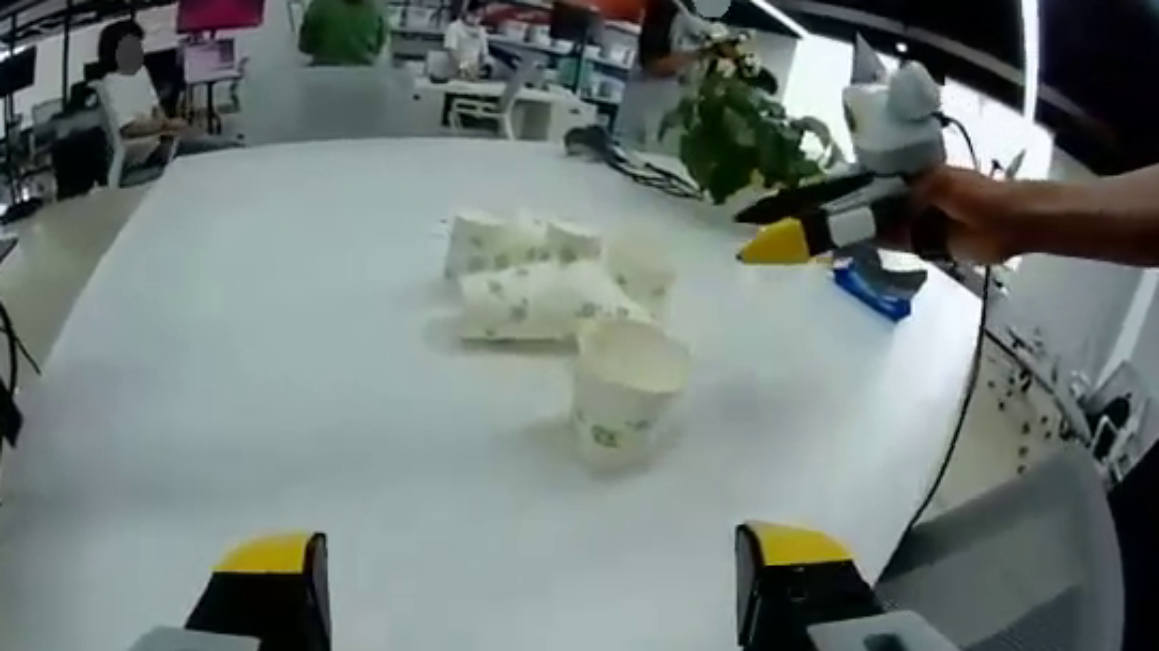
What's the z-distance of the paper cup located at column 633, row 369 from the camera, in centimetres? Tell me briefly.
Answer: 26.0 cm from the camera.
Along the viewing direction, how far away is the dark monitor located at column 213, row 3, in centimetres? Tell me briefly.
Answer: Depth: 158.9 cm.
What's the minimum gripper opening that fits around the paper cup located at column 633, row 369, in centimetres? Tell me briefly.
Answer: Probably around 5.9 cm.
